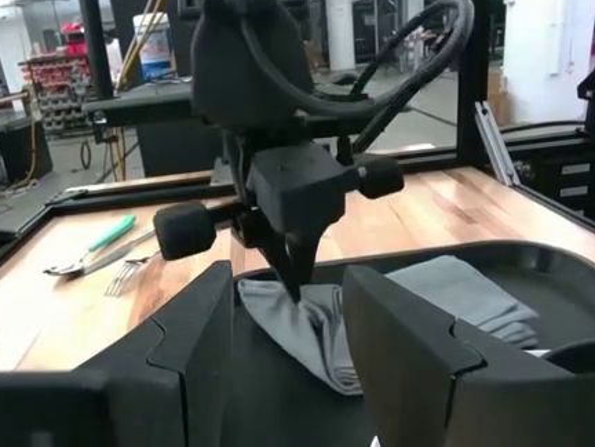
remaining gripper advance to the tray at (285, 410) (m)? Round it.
0.14
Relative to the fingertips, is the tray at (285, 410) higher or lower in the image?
lower
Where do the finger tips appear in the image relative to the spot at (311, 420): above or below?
above
